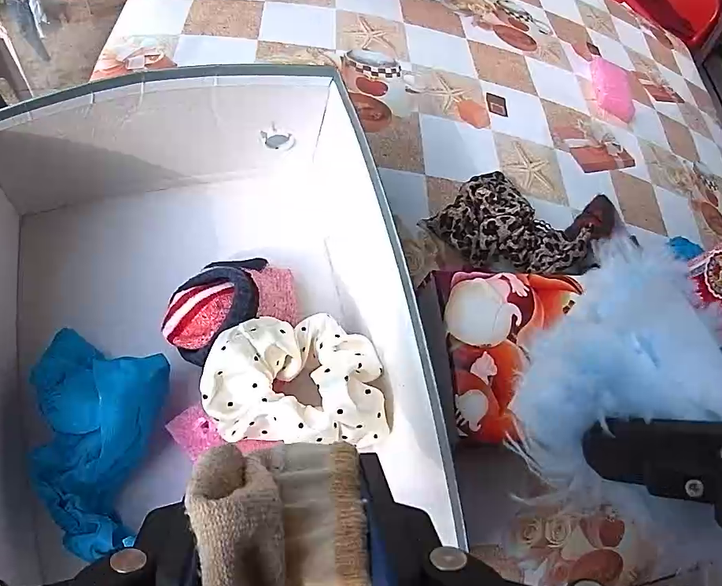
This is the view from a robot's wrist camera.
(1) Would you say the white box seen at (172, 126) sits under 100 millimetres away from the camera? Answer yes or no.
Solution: no
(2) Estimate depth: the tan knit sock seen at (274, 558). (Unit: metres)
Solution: ~0.08 metres
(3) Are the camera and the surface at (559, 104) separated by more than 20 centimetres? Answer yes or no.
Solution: yes
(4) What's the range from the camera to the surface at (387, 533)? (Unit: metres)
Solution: ~0.08 metres
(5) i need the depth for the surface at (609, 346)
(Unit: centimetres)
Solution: ~11 centimetres
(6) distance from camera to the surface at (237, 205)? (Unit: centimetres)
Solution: ~30 centimetres
